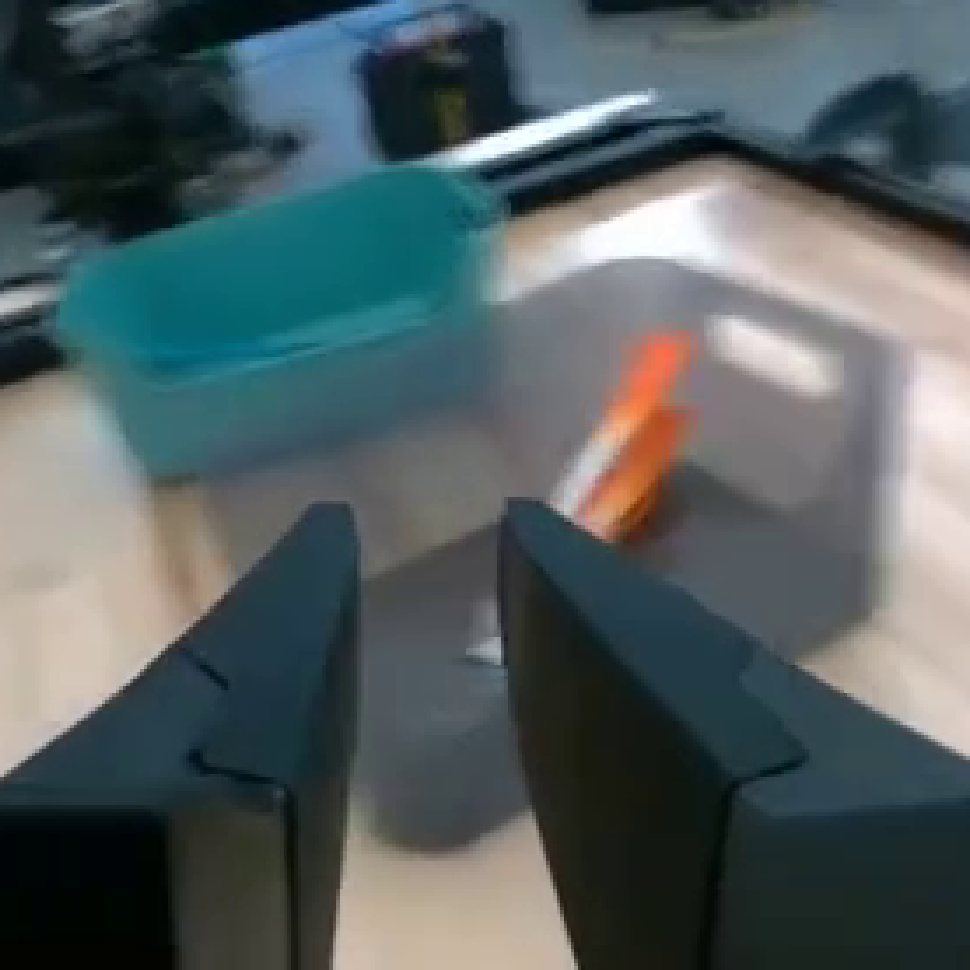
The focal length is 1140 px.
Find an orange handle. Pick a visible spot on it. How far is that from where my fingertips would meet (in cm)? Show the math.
Where the fingertips would meet: pixel (443, 541), depth ≈ 10.9 cm
Orange handle: pixel (639, 453), depth ≈ 40.3 cm
Ahead = object depth − fingertip depth = 40.3 − 10.9 = 29.4 cm
Right of the fingertips ≈ 9.8 cm
Down from the fingertips ≈ 1.9 cm
Total distance = √(ahead² + right² + down²) = √(29.4² + 9.8² + 1.9²) = 31.0 cm
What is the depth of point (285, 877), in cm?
6.6
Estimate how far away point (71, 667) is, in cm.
42.8
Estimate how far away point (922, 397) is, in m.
0.451
